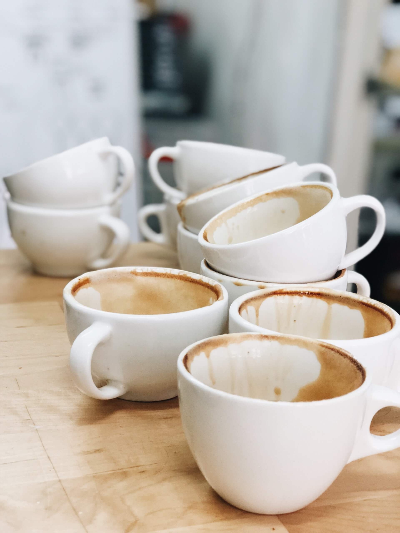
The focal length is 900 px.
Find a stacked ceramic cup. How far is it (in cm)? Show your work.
Location: (286, 239)
Endpoints: (201, 248), (384, 227)
Apparent size = sqrt((384 - 201)^2 + (248 - 227)^2) = 184 px
Real size ≈ 12.5 cm
Depth = focal length * real size / apparent size = 900 * 12.5 / 184 = 61.1 cm
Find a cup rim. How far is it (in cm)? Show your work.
Location: (270, 402)
Endpoints: (177, 368), (369, 381)
Apparent size = sqrt((369 - 177)^2 + (381 - 368)^2) = 192 px
Real size ≈ 9.5 cm
Depth = focal length * real size / apparent size = 900 * 9.5 / 192 = 44.5 cm
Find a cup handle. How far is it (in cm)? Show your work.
Location: (85, 363)
Endpoints: (86, 329), (98, 399)
Apparent size = sqrt((98 - 86)^2 + (399 - 329)^2) = 71 px
Real size ≈ 4.2 cm
Depth = focal length * real size / apparent size = 900 * 4.2 / 71 = 53.2 cm
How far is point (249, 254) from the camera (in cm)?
59.1
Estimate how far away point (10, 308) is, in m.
0.75
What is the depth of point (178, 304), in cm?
60.4
